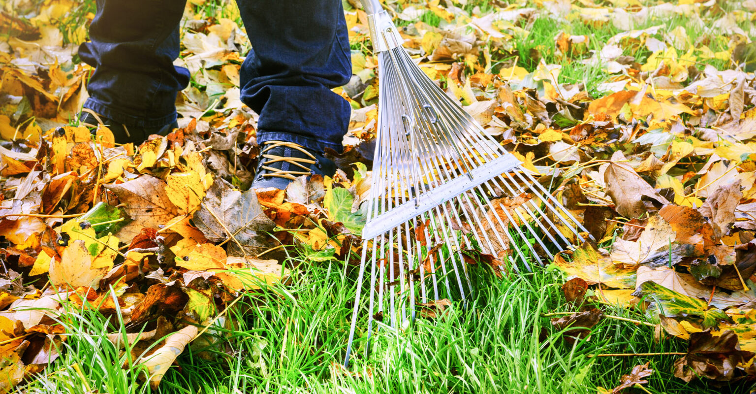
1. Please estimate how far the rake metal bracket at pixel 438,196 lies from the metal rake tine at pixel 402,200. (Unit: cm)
5.3 cm.
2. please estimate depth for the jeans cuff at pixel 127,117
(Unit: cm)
124.9 cm.
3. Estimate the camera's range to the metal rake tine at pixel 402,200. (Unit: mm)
901 mm.
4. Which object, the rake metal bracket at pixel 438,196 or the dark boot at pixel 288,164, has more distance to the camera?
The dark boot.
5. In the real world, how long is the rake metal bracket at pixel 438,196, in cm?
24.8 cm.
